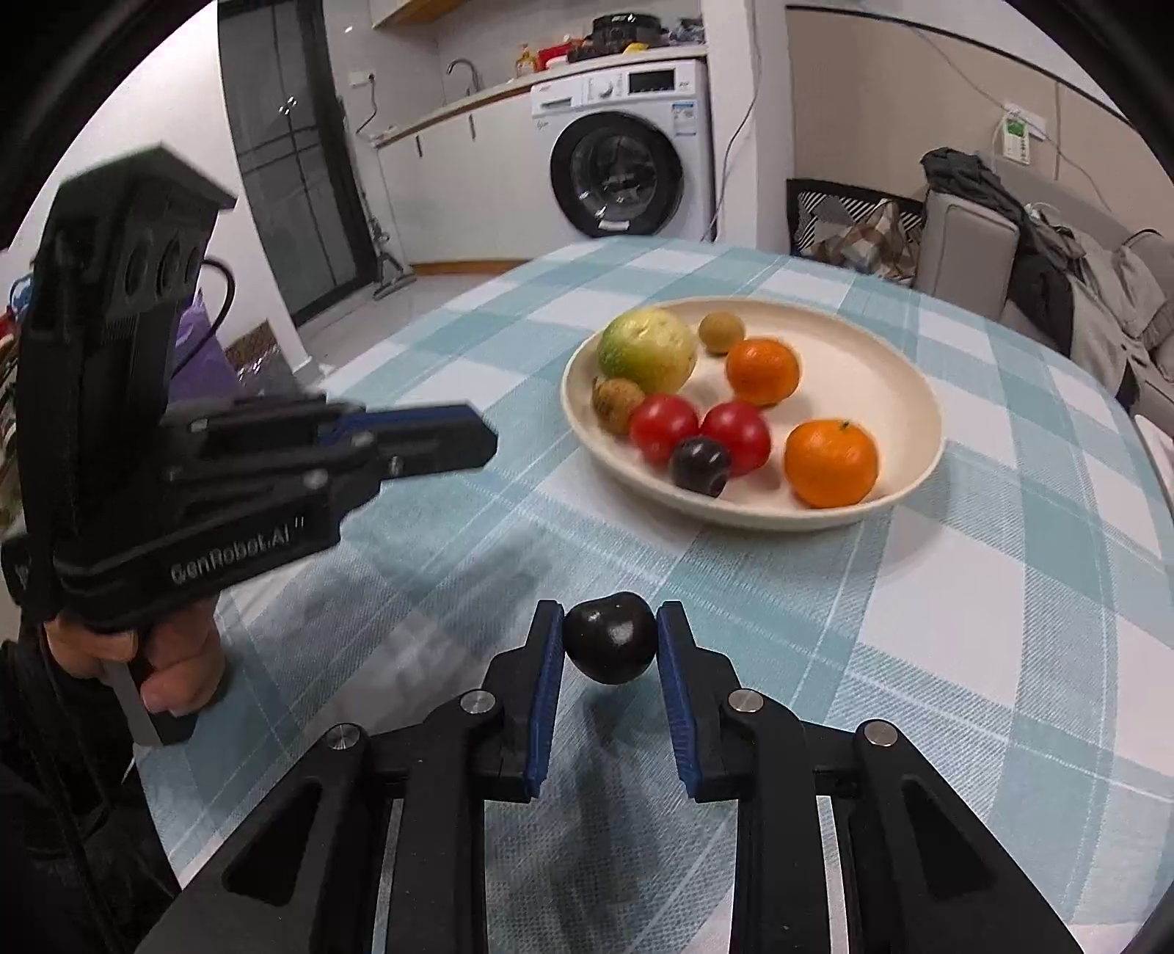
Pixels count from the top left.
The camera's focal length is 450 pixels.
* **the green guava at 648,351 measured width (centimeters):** 4.8
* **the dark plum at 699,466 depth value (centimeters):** 16.7
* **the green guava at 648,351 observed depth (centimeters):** 20.2
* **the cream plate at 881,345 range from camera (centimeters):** 22.0
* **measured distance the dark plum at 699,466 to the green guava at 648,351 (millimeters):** 69
